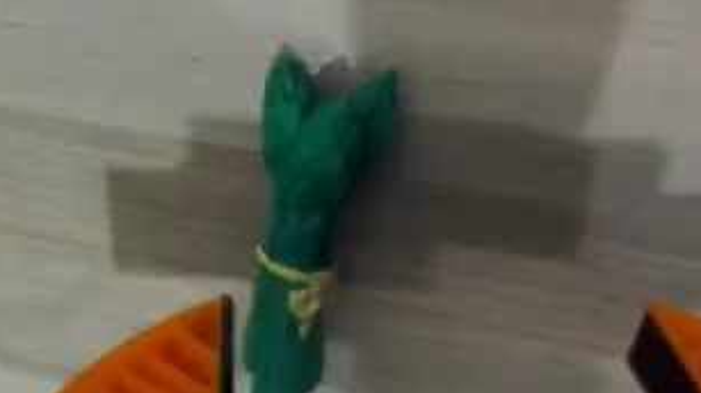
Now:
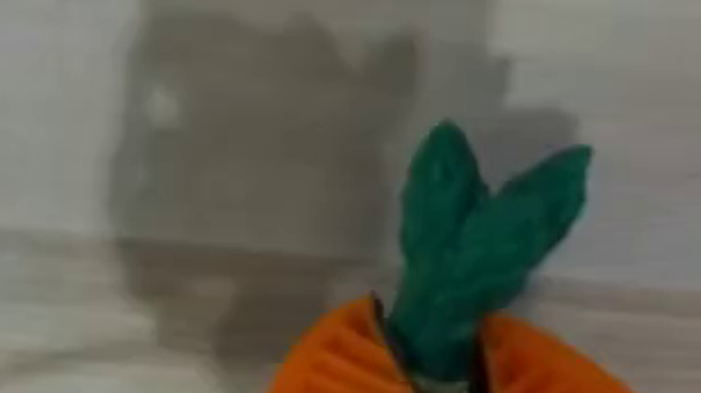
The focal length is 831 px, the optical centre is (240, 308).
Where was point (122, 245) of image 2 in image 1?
[195, 146]
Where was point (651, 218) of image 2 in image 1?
out of view
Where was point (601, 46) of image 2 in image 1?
out of view
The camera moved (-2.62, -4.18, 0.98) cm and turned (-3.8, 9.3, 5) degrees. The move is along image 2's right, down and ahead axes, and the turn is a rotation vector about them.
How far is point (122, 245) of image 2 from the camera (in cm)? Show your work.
In image 1: (195, 146)
Lens distortion: small
Without the rotation = (195, 146) rotated by (3.8, -9.3, -5) degrees = (38, 94)
Disparity in y = 94 - 245 = -151 px
Pixels from centre = 94 - 308 = -214 px
Depth = (focal length · move down - pixels from centre · move ahead) / disparity = (831 · (-4.18) - (-214) · 0.98) / (-151) = (-3473.58 - (-209.72)) / (-151) = -3263.86 / (-151) = 21.6 cm
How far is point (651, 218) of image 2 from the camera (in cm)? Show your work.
In image 1: out of view, so can't triangulate
Depth by eye ≈ 22.9 cm
